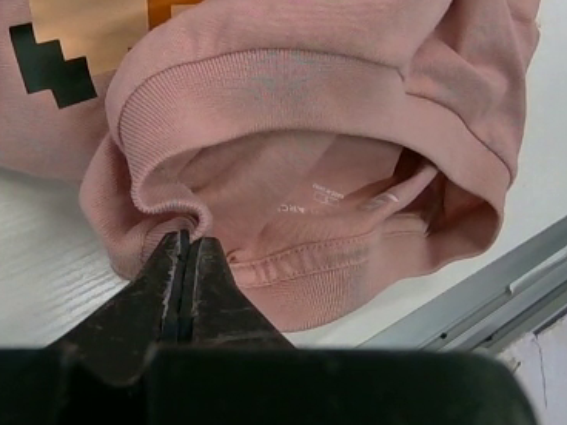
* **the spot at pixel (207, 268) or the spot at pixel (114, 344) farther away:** the spot at pixel (207, 268)
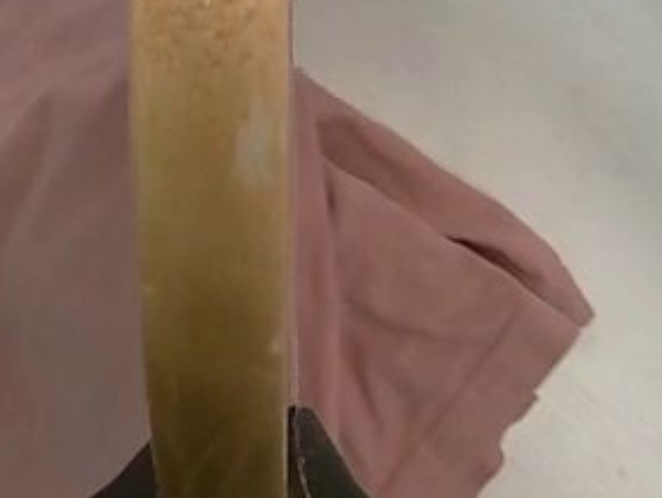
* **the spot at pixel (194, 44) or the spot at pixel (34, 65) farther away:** the spot at pixel (34, 65)
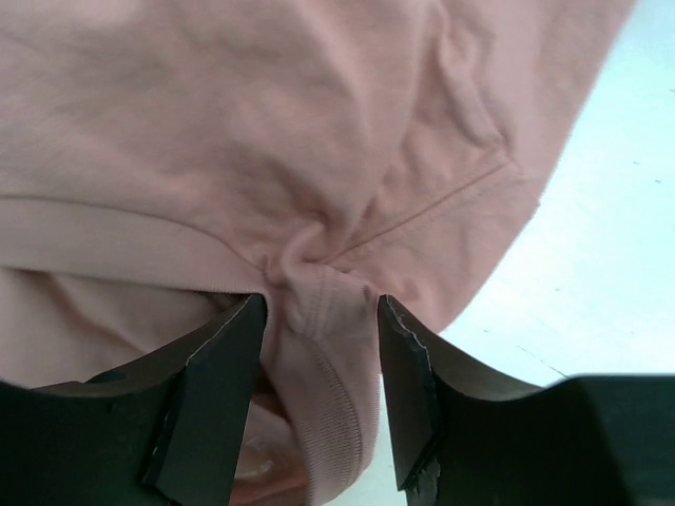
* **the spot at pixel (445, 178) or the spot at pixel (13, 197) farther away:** the spot at pixel (445, 178)
